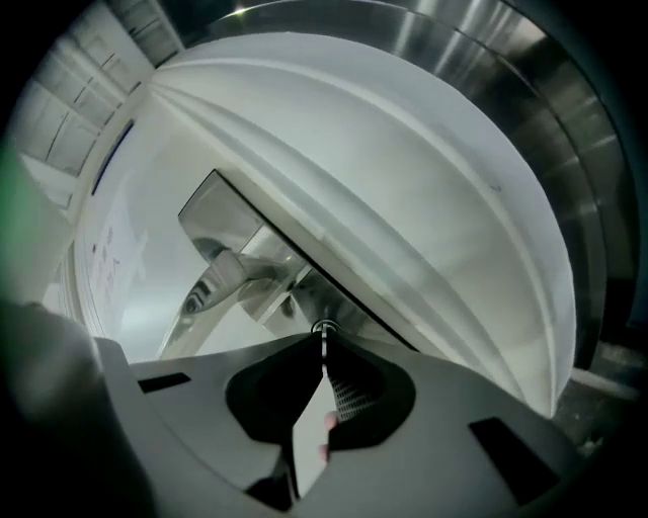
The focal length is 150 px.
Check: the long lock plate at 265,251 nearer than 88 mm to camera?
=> no
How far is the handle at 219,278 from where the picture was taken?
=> about 65 mm
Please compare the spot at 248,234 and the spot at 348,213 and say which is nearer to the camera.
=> the spot at 348,213
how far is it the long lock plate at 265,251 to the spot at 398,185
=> about 107 mm
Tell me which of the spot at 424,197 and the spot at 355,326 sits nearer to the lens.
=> the spot at 424,197
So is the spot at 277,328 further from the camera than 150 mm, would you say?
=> no
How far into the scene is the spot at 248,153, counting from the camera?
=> about 103 mm
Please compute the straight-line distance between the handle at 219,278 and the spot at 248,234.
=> about 64 mm
